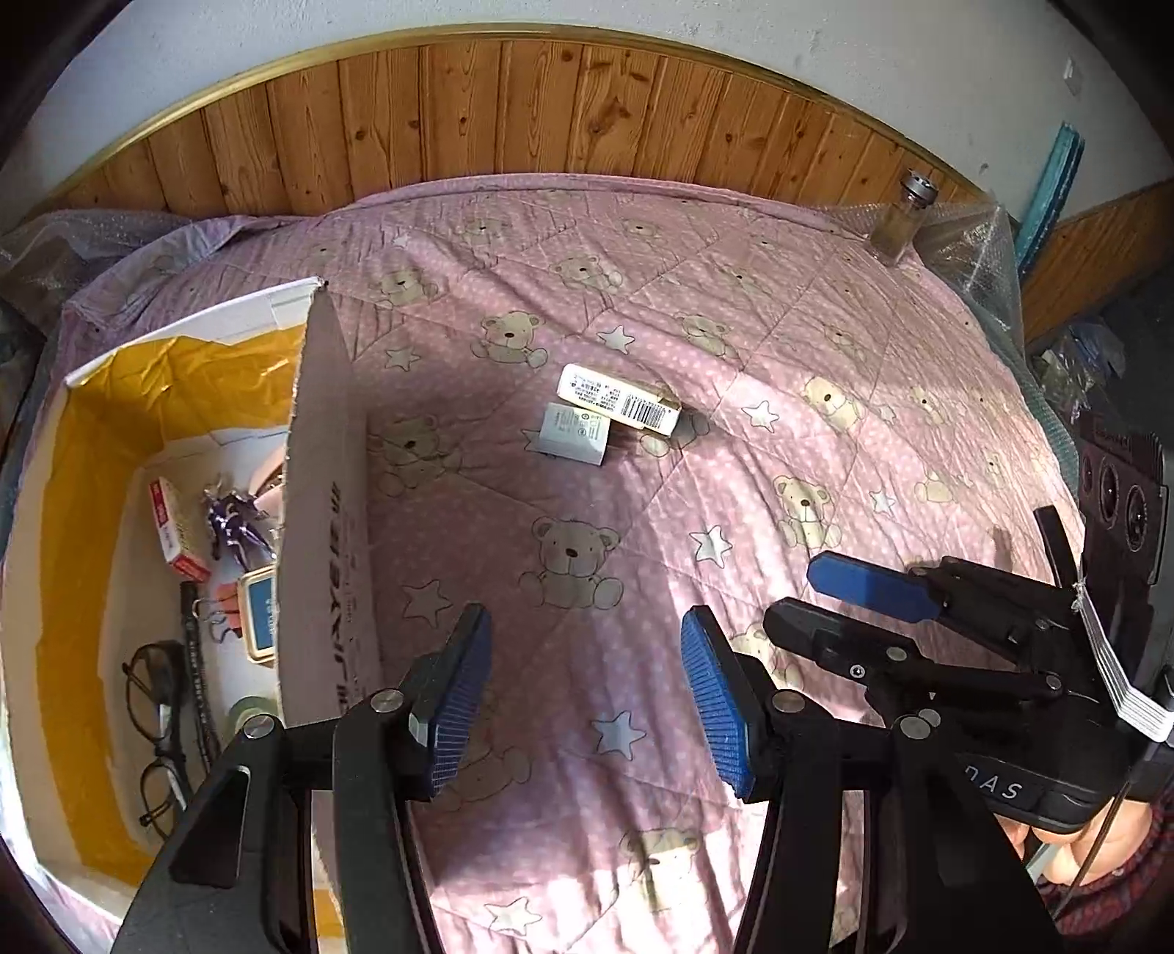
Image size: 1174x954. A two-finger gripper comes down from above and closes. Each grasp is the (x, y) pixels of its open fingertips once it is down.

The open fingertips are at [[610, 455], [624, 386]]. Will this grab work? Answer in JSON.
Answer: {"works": true}

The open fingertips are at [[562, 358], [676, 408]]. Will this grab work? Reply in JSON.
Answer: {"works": false, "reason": "slips"}

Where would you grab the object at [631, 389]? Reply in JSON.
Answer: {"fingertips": [[555, 387], [675, 446]]}

